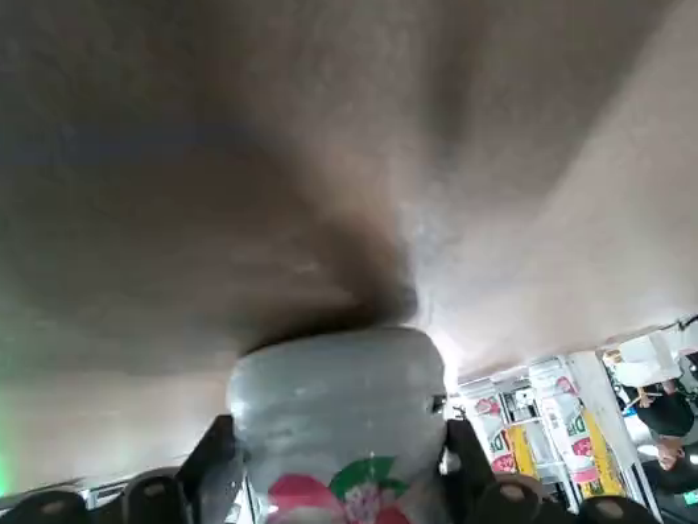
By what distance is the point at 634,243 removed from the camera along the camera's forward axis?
0.14 metres

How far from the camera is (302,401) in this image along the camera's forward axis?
114mm

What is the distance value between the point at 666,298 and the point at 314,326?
29.8 cm

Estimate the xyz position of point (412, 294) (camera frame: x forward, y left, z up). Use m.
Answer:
(0.129, -0.016, -0.008)

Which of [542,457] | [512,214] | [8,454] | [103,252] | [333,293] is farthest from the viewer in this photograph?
[542,457]

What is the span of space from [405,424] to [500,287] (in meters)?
0.05

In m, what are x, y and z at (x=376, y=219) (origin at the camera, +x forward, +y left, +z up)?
(0.076, -0.004, 0.006)

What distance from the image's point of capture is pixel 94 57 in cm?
3.7

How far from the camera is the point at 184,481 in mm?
116

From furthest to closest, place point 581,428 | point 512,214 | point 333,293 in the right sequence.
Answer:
point 581,428, point 333,293, point 512,214

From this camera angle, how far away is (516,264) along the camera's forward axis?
4.96 inches

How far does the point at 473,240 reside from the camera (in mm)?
97

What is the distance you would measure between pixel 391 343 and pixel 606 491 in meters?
0.86

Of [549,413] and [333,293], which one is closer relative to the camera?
[333,293]

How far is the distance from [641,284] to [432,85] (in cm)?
22.3

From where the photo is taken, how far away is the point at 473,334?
245 mm

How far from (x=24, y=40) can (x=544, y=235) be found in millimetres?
96

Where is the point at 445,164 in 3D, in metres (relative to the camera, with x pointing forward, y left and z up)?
(0.064, -0.012, 0.012)

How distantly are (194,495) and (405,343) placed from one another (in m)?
0.06

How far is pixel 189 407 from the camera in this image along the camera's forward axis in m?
0.23

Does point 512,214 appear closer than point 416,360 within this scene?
Yes

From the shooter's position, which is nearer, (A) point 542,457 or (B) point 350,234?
(B) point 350,234

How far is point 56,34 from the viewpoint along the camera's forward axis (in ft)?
0.12
